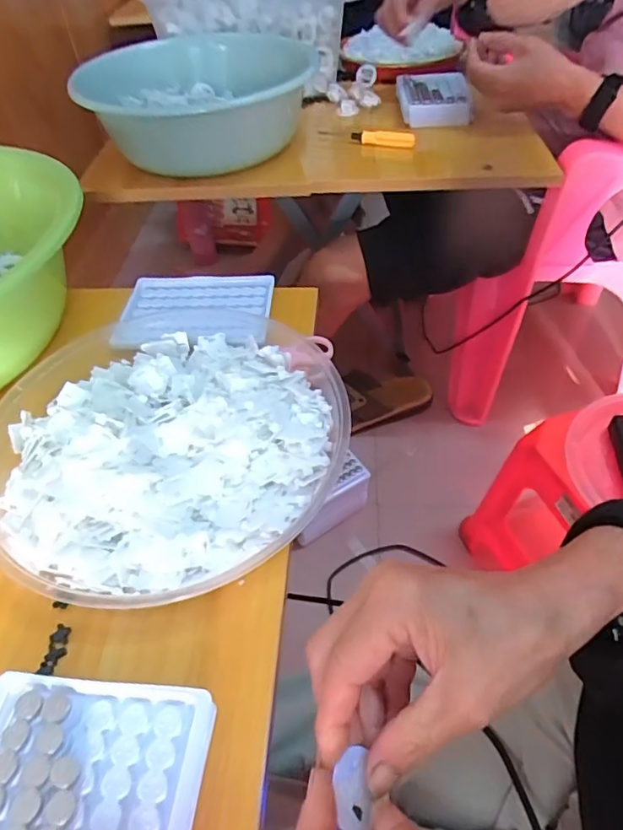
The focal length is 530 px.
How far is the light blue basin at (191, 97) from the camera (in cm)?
65.6
